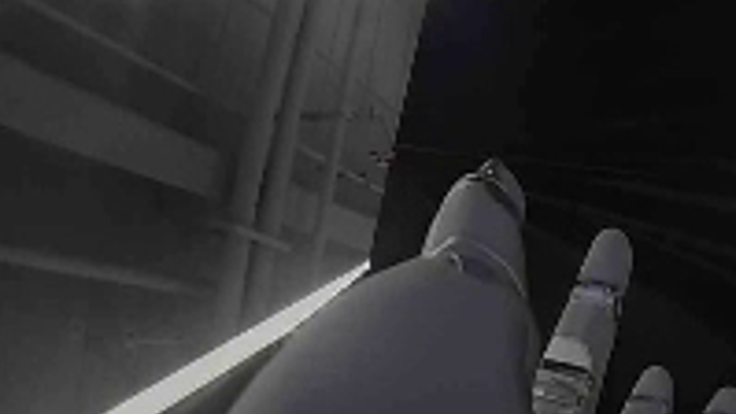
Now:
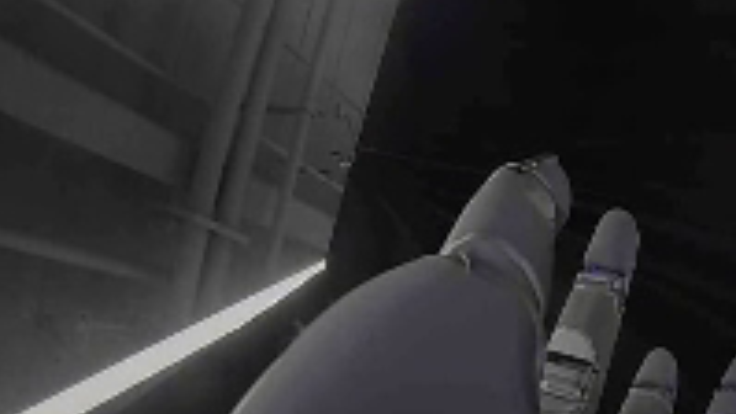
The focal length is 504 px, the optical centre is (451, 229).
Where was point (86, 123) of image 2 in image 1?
[124, 144]
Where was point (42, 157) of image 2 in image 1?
[82, 181]
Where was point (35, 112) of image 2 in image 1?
[72, 138]
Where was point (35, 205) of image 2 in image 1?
[77, 228]
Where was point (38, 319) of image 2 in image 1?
[86, 340]
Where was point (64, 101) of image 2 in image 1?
[101, 124]
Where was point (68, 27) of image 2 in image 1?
[101, 52]
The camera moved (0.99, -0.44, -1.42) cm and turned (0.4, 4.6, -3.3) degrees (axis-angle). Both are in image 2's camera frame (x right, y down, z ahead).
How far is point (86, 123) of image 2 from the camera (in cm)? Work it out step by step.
In image 1: (124, 144)
Lens distortion: too large to triangulate
Depth ≈ 169.6 cm
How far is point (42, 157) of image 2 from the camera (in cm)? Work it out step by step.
In image 1: (82, 181)
Lens distortion: too large to triangulate
Depth ≈ 167.2 cm
